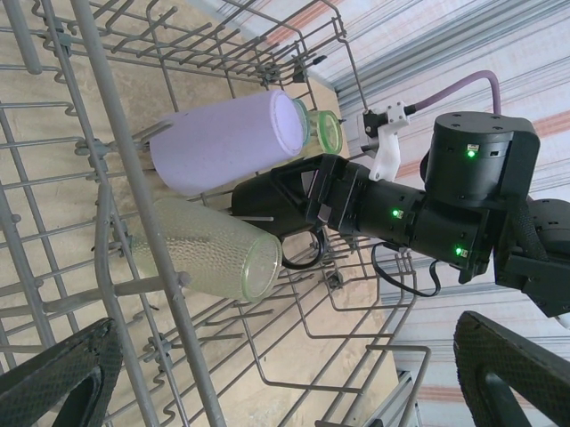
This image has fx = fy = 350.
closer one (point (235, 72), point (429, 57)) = point (235, 72)
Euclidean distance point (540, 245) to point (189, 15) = 52 cm
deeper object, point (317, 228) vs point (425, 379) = point (425, 379)
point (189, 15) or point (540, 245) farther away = point (189, 15)
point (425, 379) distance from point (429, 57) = 76 cm
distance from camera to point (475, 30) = 74 cm
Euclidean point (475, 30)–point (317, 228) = 68 cm
